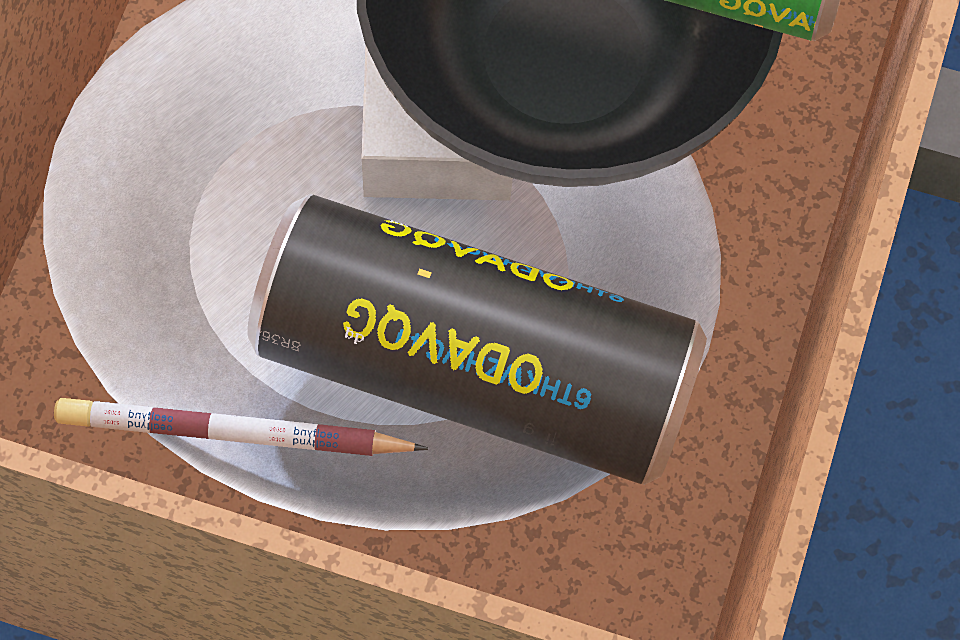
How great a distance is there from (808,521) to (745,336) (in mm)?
256

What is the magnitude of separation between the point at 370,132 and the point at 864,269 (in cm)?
20.0

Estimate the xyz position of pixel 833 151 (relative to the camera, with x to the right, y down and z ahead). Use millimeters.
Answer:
(135, -64, 854)

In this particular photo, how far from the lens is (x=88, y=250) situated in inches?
28.25

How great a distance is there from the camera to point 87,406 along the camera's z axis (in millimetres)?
676

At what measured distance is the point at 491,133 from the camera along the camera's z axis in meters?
0.721

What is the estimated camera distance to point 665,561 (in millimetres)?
793

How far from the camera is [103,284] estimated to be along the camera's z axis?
71.3 centimetres

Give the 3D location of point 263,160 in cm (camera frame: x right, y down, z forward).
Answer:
(-7.4, -5.5, 76.6)

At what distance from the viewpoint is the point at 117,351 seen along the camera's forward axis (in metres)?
0.698

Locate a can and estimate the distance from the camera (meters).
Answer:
(475, 338), 0.664 meters

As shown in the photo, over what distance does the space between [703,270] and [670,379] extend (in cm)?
9.7

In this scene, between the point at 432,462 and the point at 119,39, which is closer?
the point at 432,462

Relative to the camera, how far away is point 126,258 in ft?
2.382

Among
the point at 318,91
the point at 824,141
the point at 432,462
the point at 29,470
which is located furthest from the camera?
the point at 824,141

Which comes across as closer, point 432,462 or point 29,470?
point 29,470

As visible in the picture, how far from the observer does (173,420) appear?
2.212 ft

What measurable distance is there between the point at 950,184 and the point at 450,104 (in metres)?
0.220
